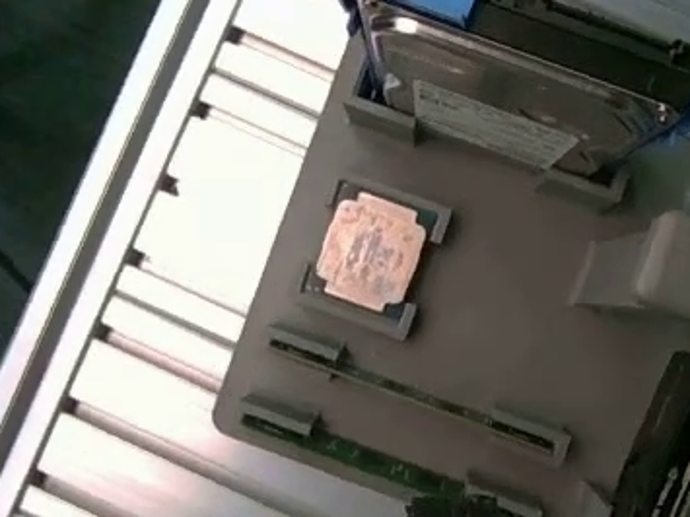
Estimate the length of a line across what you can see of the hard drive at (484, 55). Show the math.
Actual span: about 11.1 cm
Edges: (342, 0), (682, 133)
Span in the image = sqrt((682 - 342)^2 + (133 - 0)^2) = 365 px
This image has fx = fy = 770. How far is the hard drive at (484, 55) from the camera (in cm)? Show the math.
Distance = focal length * actual span / span in the image = 770 * 11.1 / 365 = 23.4 cm
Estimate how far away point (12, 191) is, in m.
1.221
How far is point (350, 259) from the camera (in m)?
0.351
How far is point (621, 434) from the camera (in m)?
0.359
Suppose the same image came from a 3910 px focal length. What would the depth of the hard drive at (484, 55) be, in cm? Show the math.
Distance = focal length * actual span / span in the image = 3910 * 11.1 / 365 = 118.9 cm
